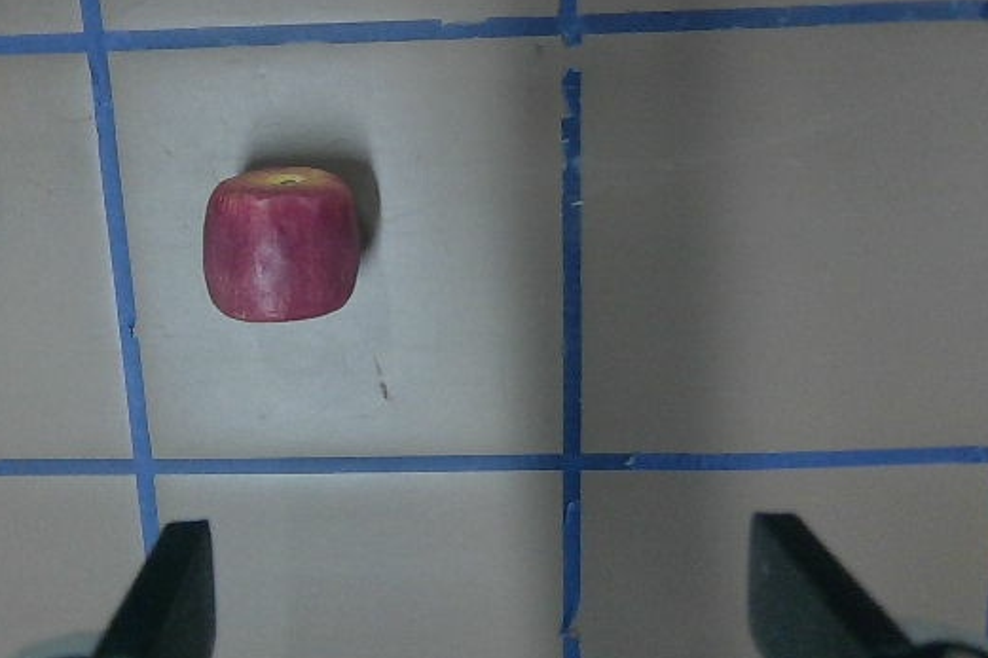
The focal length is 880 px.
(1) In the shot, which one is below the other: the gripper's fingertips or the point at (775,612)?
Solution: the point at (775,612)
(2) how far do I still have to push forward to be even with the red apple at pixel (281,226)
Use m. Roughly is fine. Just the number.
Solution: 0.24
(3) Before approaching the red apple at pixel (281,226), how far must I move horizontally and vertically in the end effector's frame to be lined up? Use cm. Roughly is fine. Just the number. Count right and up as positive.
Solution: [-7, 3]
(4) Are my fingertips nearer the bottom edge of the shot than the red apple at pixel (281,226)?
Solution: yes
